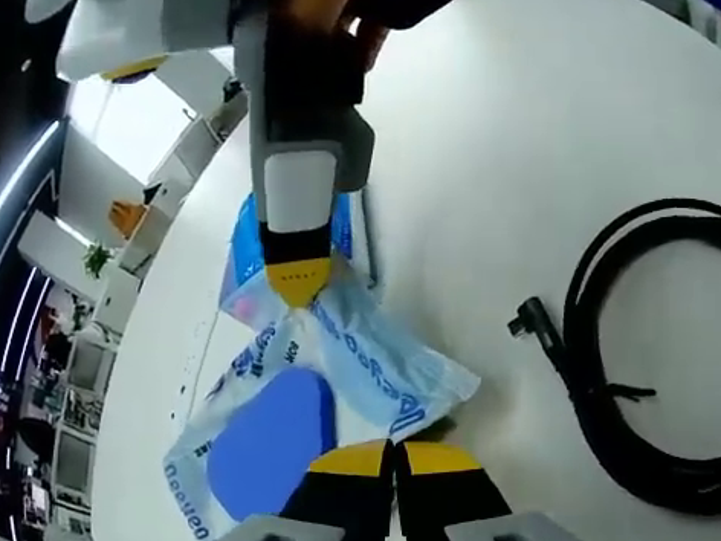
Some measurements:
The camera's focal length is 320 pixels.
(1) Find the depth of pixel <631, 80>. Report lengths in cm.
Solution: 14.9
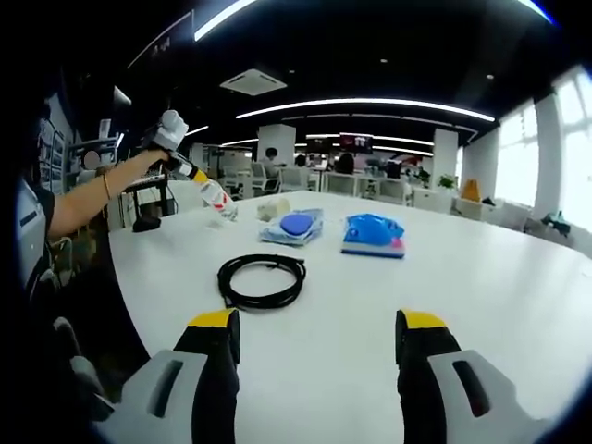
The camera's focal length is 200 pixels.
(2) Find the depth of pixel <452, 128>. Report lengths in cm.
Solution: 405.8
